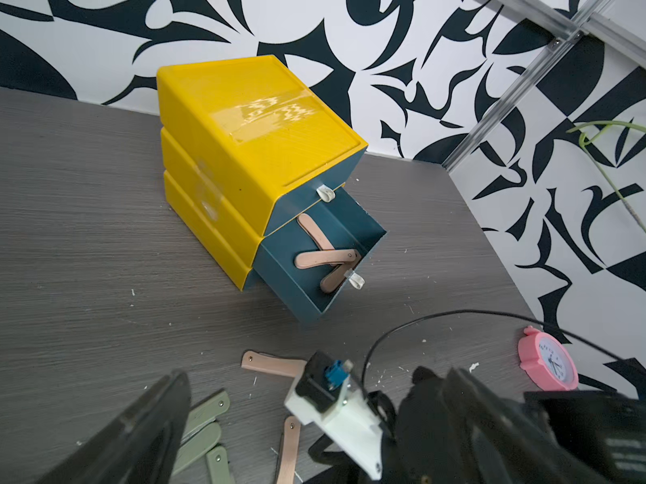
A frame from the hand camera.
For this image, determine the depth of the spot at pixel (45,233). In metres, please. 0.365 m.
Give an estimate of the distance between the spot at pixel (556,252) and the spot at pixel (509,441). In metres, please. 0.849 m.
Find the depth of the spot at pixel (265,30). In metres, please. 0.515 m.
